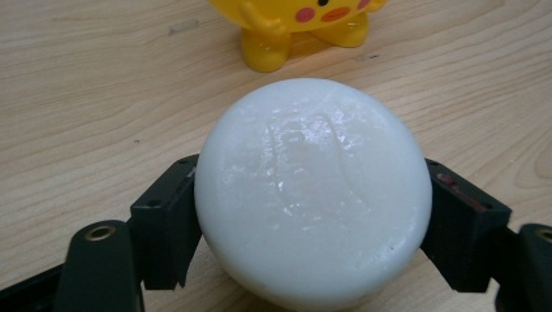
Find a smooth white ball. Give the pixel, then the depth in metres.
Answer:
(313, 194), 0.063 metres

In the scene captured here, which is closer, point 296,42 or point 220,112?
point 220,112

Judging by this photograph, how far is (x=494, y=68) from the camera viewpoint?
7.32 inches

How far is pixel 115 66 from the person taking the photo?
0.174 metres

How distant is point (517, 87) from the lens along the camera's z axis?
178 mm

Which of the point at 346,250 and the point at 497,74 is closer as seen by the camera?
the point at 346,250

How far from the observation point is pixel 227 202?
64 millimetres

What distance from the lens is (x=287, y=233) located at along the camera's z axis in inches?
2.40

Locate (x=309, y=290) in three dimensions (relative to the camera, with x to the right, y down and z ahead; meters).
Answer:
(0.007, 0.028, 0.058)

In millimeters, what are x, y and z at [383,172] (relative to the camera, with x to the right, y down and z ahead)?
(25, 4, 66)

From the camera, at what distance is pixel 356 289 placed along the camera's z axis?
0.059m

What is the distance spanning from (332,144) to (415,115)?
0.122 m

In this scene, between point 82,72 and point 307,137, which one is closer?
point 307,137

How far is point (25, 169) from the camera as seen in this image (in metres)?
0.139

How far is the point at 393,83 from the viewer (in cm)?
17.6

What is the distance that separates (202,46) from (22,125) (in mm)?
110

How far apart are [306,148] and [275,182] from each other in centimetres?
1.1

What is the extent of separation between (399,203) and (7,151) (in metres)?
0.184
